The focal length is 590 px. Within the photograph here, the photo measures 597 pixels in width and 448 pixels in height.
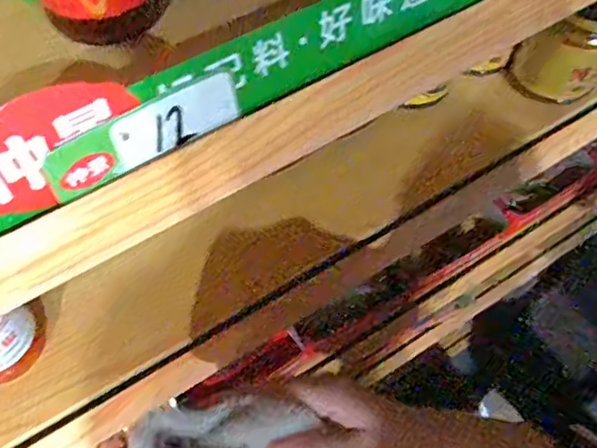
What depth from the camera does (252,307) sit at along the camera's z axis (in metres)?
0.477

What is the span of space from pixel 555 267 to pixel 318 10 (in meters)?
0.791

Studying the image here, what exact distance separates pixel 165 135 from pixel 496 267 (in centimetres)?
77.2

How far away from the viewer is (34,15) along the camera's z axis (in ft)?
0.869

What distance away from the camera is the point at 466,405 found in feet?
3.340

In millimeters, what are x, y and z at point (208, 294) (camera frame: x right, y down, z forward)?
(-72, 56, 462)

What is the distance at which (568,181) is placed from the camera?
0.829 metres

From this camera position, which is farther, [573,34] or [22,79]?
[573,34]

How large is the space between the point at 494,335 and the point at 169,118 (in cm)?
87.6

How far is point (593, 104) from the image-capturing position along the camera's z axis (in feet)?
1.880

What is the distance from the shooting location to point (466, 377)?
1.023m

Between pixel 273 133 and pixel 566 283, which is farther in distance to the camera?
pixel 566 283

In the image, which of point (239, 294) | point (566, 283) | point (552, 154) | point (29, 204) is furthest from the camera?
point (566, 283)

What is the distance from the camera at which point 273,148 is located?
0.269 m

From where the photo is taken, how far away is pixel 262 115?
0.264 m

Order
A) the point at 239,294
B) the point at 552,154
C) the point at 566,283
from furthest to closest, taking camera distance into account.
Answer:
the point at 566,283
the point at 552,154
the point at 239,294

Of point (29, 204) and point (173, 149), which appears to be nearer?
point (29, 204)

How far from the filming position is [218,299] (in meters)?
0.465

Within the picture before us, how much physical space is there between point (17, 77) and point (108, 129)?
2.55 inches

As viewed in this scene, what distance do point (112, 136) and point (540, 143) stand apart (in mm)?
480

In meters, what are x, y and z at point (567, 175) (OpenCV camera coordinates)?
(0.364, -0.066, 0.825)

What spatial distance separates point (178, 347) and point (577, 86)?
0.416m

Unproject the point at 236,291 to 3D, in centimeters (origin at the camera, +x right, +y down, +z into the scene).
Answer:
(-5.1, 5.4, 46.9)
